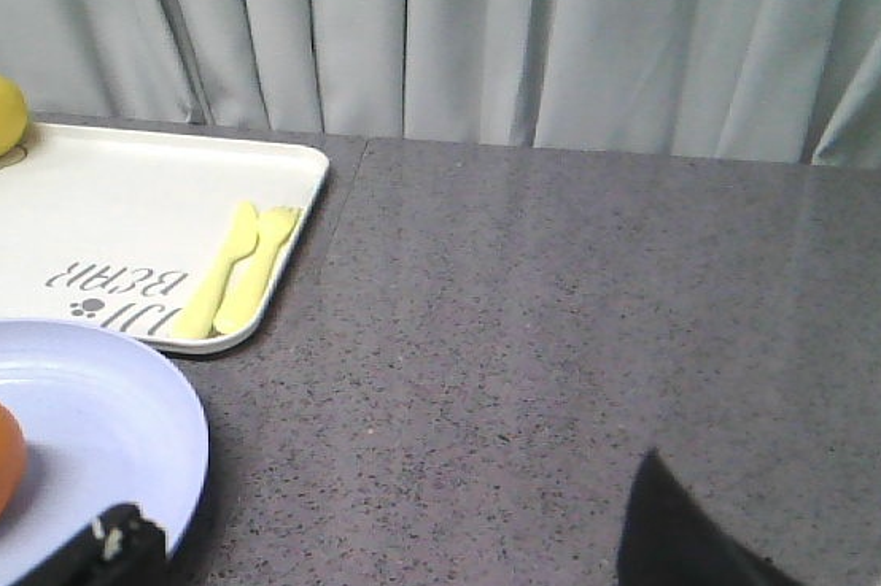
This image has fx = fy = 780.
1. Left/right offset of the pale yellow fork-and-spoon motif at (237, 269) with respect to the end effector?
Left 0.092 m.
2. In the approach direction, what's the distance between the fingertips and the pale yellow fork-and-spoon motif at (237, 269)?
Roughly 0.387 m.
